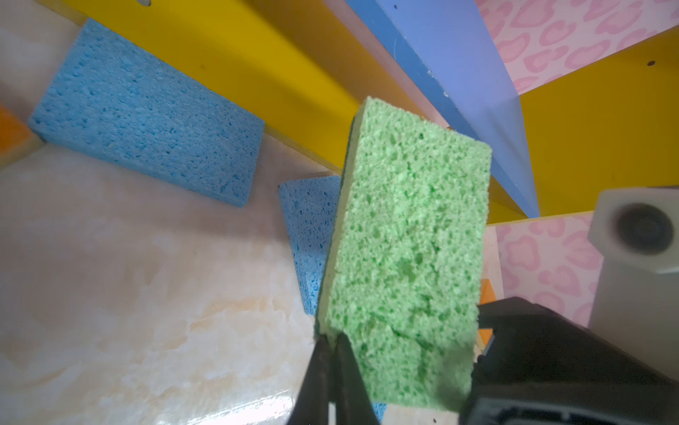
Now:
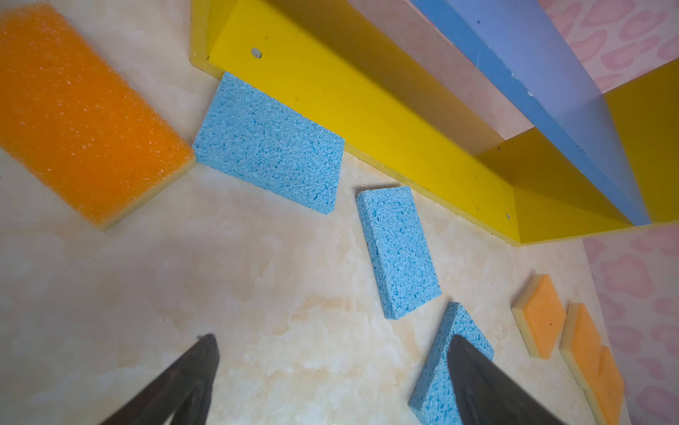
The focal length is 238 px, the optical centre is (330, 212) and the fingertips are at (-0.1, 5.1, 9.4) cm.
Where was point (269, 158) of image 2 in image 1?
[158, 141]
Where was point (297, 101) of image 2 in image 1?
[203, 70]
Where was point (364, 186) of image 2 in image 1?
[288, 175]
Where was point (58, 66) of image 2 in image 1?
out of view
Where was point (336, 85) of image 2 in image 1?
[258, 54]
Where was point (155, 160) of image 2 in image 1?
out of view
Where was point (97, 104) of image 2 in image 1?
out of view
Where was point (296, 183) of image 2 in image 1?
[197, 172]
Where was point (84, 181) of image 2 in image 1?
out of view
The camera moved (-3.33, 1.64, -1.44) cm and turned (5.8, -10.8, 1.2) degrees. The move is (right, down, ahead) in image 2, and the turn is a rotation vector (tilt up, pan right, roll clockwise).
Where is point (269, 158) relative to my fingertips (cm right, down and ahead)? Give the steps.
In image 1: (158, 141)
Lens distortion: small
Without the rotation = (158, 141) rotated by (-5.8, 10.8, -1.2) degrees = (221, 175)
Parallax in x = 221 - 269 = -48 px
Pixels from centre = 221 - 330 = -109 px
Depth = (focal length · move right - pixels from centre · move ahead) / parallax = (238 · (-3.33) - (-109) · (-1.44)) / (-48) = (-792.54 - 156.96) / (-48) = -949.5 / (-48) = 19.8 cm
Right of the camera ≈ -5.1 cm
Down from the camera ≈ -4.2 cm
From the fingertips = (right, down, depth) - fingertips = (-5.1, -4.2, 19.8) - (-0.1, 5.1, 9.4) = (-5.0, -9.3, 10.4) cm
Would the fingertips close on that exact spot? no
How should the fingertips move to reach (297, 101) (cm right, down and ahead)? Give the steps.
In image 1: (203, 70)
Lens distortion: small
Without the rotation = (203, 70) rotated by (-5.8, 10.8, -1.2) degrees = (258, 112)
Parallax in x = 258 - 297 = -39 px
Pixels from centre = 258 - 330 = -72 px
Depth = (focal length · move right - pixels from centre · move ahead) / parallax = (238 · (-3.33) - (-72) · (-1.44)) / (-39) = (-792.54 - 103.68) / (-39) = -896.22 / (-39) = 23.0 cm
Right of the camera ≈ -3.2 cm
Down from the camera ≈ -10.0 cm
From the fingertips = (right, down, depth) - fingertips = (-3.2, -10.0, 23.0) - (-0.1, 5.1, 9.4) = (-3.1, -15.1, 13.6) cm
Would the fingertips close on that exact spot? no
